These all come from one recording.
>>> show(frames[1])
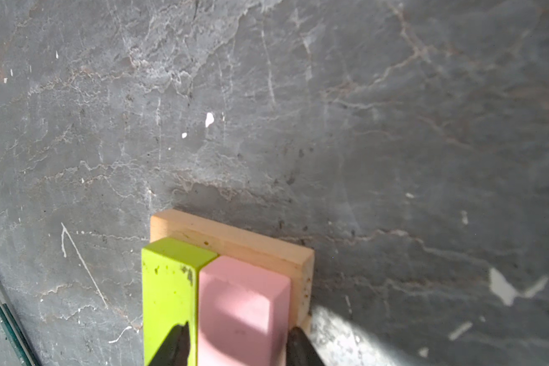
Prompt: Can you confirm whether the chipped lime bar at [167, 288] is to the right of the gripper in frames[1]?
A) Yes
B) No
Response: B

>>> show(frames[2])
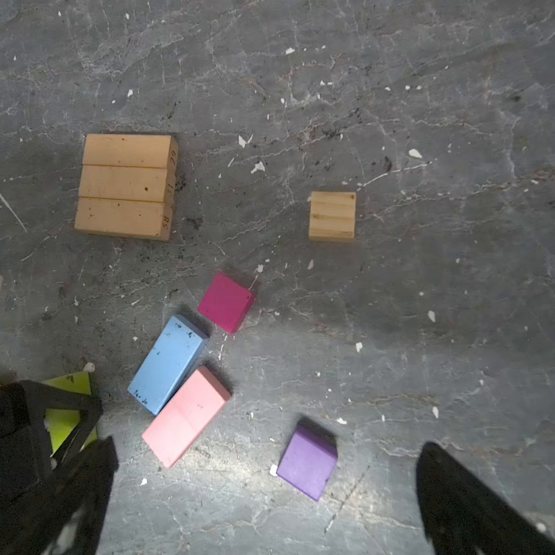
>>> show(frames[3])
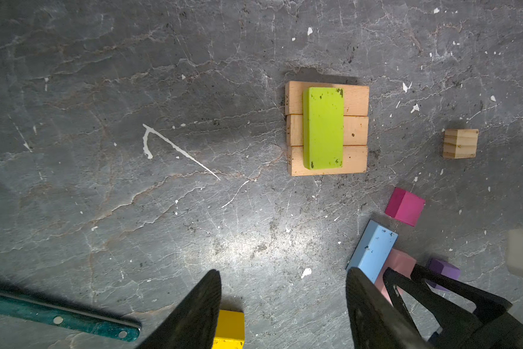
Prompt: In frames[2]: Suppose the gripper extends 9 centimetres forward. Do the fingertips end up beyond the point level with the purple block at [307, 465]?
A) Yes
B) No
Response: A

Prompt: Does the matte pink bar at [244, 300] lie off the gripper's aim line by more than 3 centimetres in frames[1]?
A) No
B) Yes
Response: A

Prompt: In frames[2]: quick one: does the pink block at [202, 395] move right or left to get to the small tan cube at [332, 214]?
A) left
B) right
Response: B

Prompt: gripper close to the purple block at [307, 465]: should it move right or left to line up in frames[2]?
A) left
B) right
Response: B

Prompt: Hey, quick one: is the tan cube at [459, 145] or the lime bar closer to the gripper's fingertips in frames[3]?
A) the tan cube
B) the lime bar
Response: B

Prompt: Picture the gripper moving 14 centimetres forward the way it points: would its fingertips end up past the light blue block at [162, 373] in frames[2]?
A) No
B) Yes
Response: B

